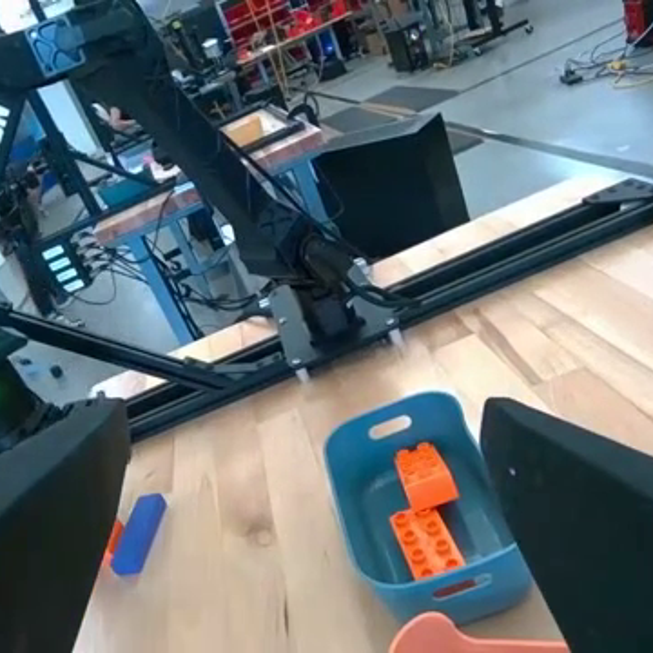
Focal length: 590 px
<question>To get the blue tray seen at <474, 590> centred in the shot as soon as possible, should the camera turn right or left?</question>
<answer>right</answer>
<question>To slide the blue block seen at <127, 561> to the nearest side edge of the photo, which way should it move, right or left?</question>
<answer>left</answer>
